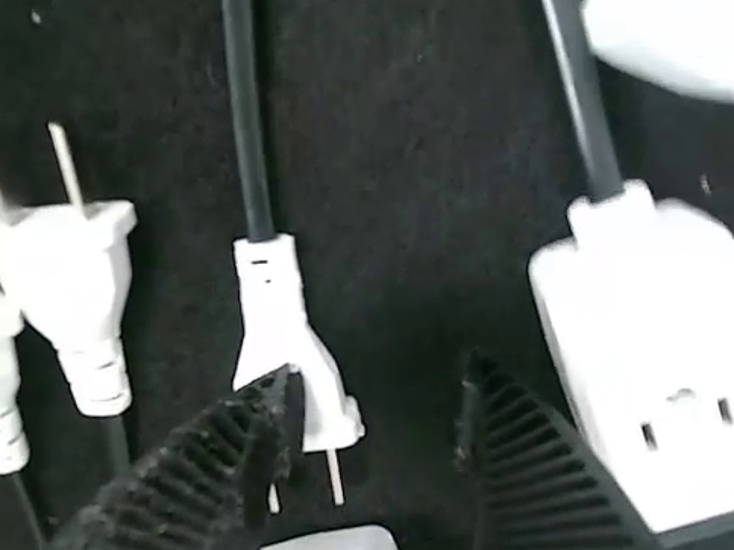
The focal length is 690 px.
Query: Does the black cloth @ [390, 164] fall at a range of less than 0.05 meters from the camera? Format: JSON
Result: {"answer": false}
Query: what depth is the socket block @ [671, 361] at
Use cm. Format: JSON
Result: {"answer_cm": 10.3}
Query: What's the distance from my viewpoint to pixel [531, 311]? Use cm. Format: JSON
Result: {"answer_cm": 11.9}
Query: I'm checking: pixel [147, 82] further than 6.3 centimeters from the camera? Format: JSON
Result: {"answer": true}
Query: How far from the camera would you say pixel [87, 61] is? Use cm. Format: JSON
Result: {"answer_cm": 10.5}
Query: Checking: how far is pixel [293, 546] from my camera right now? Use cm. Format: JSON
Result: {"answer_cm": 13.8}
